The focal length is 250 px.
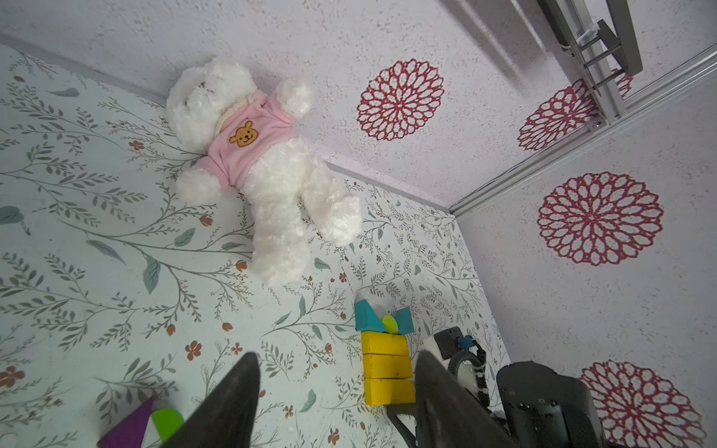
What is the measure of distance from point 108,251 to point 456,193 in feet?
2.541

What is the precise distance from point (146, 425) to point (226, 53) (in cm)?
42.2

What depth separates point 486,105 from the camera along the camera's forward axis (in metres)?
0.512

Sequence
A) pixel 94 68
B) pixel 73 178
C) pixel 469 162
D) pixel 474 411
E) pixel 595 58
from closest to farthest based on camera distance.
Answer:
pixel 474 411 → pixel 73 178 → pixel 595 58 → pixel 94 68 → pixel 469 162

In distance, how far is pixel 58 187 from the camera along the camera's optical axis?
263 mm

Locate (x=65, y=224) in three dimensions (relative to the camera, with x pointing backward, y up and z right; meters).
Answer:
(-0.254, -0.002, -0.280)

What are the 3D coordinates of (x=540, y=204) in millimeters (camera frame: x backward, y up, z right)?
(-659, 43, 526)

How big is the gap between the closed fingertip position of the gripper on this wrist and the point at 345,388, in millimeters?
297

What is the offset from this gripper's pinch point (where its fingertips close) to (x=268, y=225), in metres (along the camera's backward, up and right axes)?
(-0.224, 0.046, -0.093)

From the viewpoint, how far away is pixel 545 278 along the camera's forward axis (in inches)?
25.14

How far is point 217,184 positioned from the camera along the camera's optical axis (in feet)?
1.095

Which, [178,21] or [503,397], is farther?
[178,21]

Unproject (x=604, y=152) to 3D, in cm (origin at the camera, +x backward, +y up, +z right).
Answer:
(-57.5, 15.0, 60.5)

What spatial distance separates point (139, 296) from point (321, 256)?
0.774ft

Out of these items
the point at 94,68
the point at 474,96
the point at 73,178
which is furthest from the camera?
the point at 474,96

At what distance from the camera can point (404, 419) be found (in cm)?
36.9

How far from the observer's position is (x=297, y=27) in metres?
0.356

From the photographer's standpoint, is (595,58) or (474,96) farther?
(474,96)

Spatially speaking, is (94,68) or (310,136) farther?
(310,136)

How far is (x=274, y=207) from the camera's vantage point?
1.090 feet

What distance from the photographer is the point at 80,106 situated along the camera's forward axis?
1.012 ft

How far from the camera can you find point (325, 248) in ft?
1.400

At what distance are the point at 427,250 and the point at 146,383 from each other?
21.23 inches

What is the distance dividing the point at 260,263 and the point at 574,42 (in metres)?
0.541

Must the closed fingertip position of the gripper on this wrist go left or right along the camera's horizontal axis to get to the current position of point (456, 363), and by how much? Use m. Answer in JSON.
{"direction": "right", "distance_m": 0.129}

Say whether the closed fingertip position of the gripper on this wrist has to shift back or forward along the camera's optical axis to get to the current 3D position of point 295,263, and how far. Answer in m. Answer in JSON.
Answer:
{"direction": "forward", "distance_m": 0.208}

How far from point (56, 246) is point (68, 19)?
0.275 m
